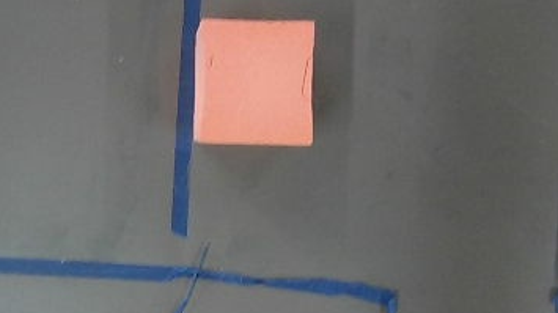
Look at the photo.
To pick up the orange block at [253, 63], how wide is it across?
about 0.060 m
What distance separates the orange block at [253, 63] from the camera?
about 0.373 m
